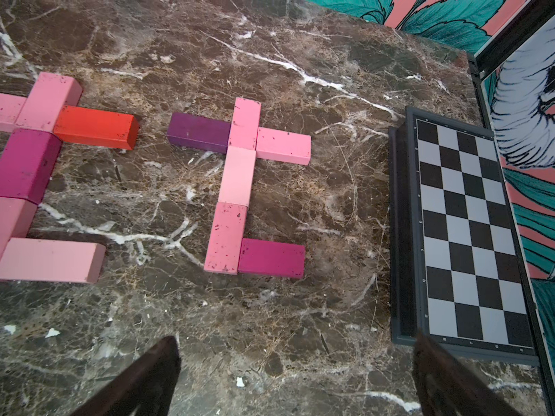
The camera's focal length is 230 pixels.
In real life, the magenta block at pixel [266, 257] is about 6 cm long.
